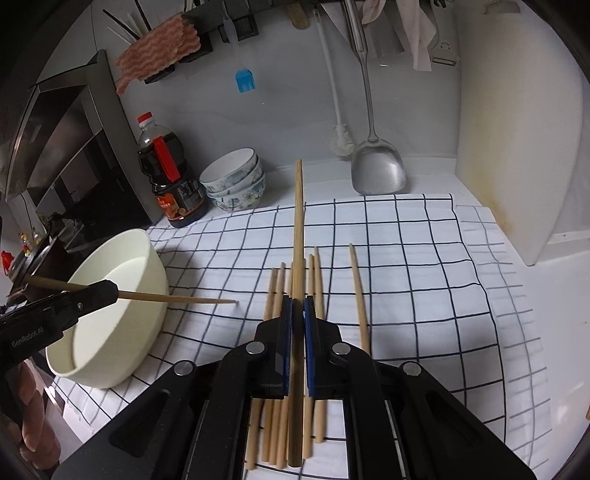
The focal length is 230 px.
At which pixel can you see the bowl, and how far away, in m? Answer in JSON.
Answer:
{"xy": [132, 326], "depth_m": 0.199}

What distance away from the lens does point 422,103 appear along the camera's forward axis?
0.31 m

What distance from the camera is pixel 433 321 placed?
19.4 cm

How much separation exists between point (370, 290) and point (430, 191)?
0.26m

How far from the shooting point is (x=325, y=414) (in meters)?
0.16

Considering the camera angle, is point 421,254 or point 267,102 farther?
point 267,102

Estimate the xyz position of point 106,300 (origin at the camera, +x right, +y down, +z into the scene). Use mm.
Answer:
(-145, 37, 126)

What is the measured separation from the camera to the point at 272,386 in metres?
0.06

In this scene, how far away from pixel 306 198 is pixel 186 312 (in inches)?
11.40

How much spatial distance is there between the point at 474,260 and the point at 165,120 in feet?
2.08

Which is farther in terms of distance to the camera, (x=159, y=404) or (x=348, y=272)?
(x=348, y=272)

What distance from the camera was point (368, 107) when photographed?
29.3cm

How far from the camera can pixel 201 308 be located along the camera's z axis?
10.89 inches

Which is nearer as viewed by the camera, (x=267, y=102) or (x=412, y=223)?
(x=412, y=223)

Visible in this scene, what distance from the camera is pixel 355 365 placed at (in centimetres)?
6.6

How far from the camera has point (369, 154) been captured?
1.081ft

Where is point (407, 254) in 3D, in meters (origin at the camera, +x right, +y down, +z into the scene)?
(0.142, 0.003, 0.267)

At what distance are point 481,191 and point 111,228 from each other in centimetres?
92.8
